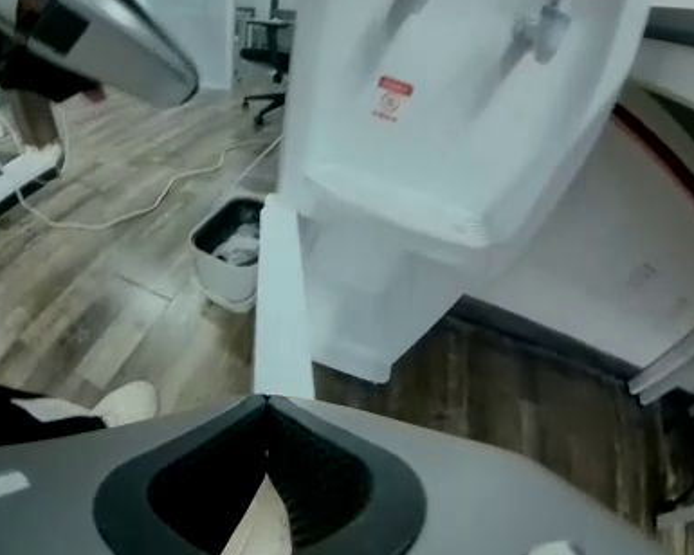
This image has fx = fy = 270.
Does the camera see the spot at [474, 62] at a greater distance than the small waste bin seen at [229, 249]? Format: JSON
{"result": false}

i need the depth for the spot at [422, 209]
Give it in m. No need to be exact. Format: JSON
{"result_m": 0.30}

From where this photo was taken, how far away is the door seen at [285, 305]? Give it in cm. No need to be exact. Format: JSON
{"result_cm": 23}

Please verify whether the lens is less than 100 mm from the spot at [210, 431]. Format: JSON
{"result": true}

